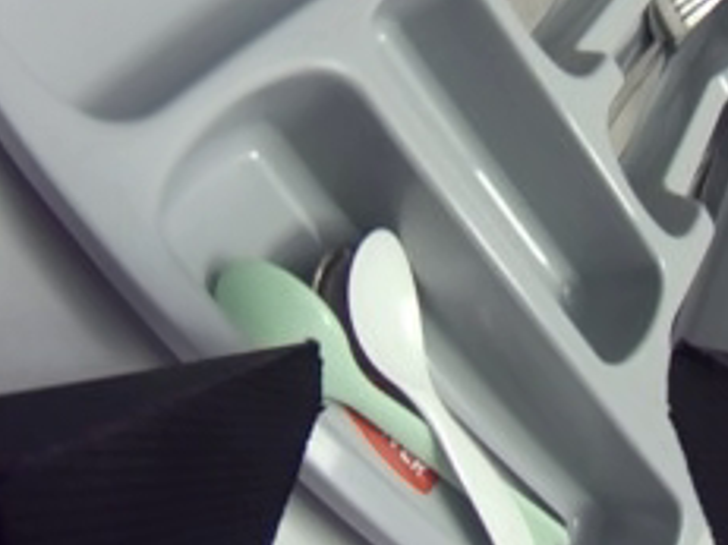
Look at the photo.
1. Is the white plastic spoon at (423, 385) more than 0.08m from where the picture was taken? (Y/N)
Y
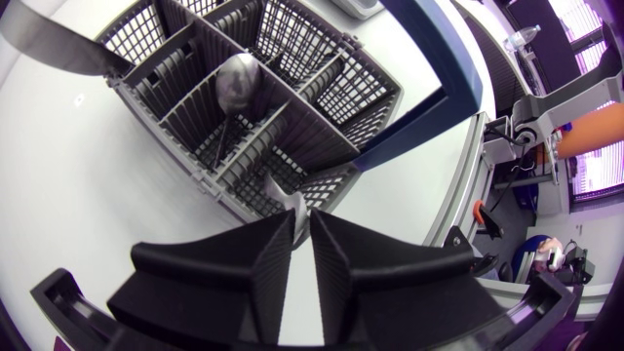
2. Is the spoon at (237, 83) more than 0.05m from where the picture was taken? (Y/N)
Y
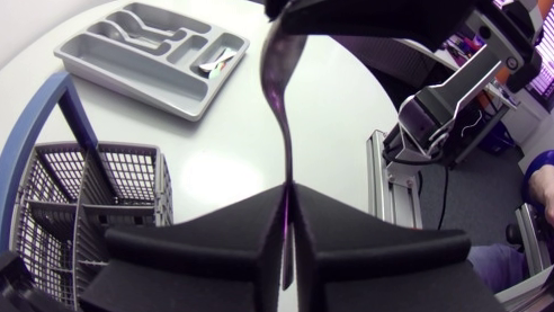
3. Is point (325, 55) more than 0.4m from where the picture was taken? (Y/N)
Y
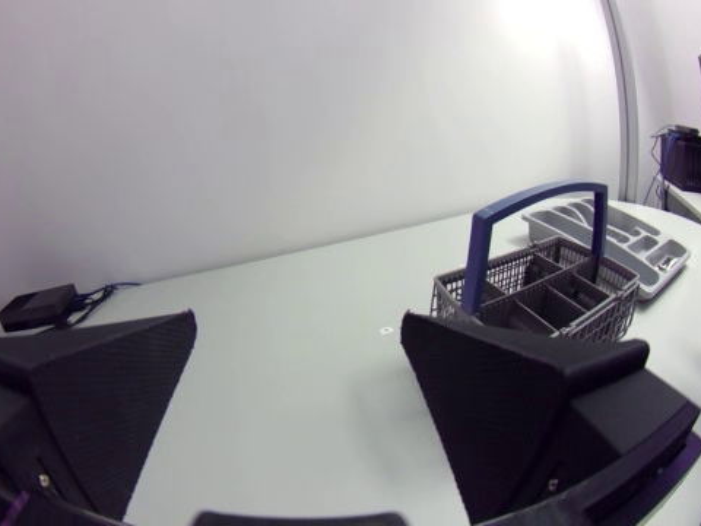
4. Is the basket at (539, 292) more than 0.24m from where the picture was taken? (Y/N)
Y
